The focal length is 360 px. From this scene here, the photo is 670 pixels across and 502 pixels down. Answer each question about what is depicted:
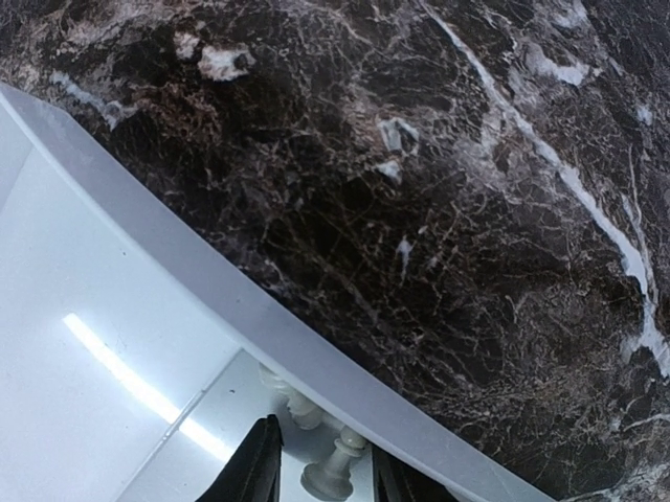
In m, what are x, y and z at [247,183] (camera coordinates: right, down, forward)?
(-0.021, -0.018, 0.093)

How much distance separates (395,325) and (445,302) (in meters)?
0.015

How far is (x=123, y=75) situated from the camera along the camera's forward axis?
9.1 centimetres

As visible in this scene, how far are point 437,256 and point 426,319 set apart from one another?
0.017 metres

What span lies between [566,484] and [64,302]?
0.637 ft

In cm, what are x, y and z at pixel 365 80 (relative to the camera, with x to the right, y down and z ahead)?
(1.1, -4.7, 8.9)

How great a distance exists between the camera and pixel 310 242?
0.093 meters

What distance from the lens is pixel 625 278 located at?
0.091 metres

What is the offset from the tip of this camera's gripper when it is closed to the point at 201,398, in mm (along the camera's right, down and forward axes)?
(-37, -9, 1)

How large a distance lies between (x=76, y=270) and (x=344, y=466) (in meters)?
0.098

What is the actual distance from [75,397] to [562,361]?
0.538 feet

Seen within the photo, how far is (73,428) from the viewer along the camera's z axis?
9.9cm

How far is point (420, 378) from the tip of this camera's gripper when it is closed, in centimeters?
3.1

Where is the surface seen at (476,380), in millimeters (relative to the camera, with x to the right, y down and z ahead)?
(45, 38, 95)

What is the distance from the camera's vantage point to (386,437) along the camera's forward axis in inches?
2.68

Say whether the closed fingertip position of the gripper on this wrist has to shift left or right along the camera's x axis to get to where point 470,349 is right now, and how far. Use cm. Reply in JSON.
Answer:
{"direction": "right", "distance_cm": 4.1}

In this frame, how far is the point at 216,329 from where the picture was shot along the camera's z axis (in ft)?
0.305

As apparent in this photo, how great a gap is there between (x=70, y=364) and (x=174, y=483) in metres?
0.054

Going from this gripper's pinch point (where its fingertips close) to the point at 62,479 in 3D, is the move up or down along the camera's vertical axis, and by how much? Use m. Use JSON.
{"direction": "down", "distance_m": 0.045}

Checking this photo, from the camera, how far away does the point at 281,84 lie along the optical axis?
0.296 ft

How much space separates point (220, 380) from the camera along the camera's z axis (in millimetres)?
94

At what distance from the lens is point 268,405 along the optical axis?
94mm
